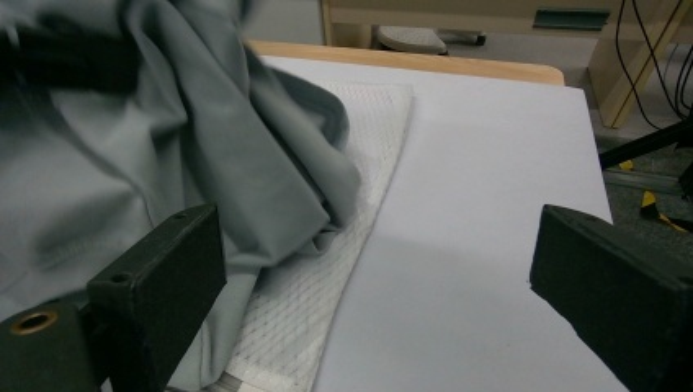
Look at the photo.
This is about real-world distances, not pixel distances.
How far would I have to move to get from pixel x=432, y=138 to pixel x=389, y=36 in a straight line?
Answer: About 147.7 cm.
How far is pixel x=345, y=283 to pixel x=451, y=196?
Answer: About 10.5 cm.
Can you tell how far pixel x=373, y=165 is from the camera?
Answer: About 29.0 cm.
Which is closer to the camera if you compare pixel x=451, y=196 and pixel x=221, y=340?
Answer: Pixel x=221, y=340.
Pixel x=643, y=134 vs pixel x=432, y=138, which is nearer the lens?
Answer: Pixel x=432, y=138.
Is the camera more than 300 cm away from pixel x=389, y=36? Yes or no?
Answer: No.
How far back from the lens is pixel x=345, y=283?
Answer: About 21.3 cm.
